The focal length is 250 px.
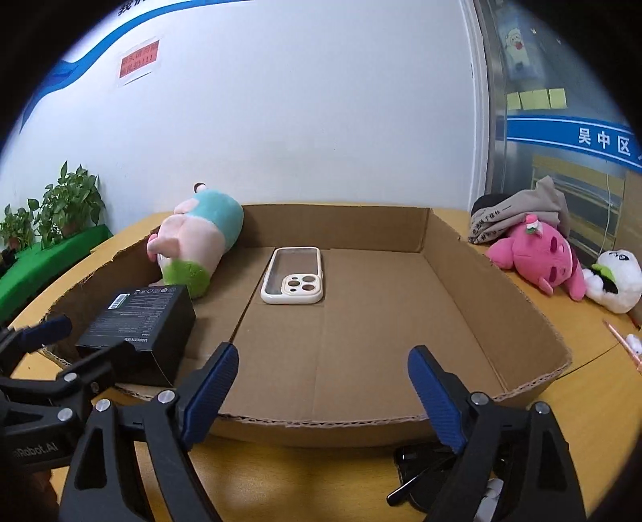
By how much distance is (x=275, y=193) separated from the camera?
2.758 ft

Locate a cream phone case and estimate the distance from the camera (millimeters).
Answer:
[293, 277], 313 millimeters

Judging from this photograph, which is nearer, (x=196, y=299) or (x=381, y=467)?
(x=381, y=467)

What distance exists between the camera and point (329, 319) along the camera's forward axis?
258 mm

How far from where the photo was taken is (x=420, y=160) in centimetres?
78.1

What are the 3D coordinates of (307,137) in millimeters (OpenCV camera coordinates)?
(-50, -476, 746)

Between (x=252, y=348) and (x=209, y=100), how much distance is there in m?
0.90

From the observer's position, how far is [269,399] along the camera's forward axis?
6.63 inches

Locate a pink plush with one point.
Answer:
(538, 257)

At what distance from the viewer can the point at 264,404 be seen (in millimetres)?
165

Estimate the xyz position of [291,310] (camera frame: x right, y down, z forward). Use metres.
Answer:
(-0.035, 0.038, 0.270)

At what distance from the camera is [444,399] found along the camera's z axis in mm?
70

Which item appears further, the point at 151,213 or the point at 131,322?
the point at 151,213

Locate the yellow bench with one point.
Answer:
(582, 402)

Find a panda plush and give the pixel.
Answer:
[614,281]

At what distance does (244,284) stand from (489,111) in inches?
42.31

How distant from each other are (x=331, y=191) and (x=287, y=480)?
848 millimetres

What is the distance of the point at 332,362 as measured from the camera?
20.5 centimetres

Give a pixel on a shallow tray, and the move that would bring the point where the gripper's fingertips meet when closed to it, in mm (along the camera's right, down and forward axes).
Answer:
(502, 289), offset (166, -25, 57)

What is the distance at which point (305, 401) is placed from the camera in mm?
168

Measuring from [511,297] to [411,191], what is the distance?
2.520ft
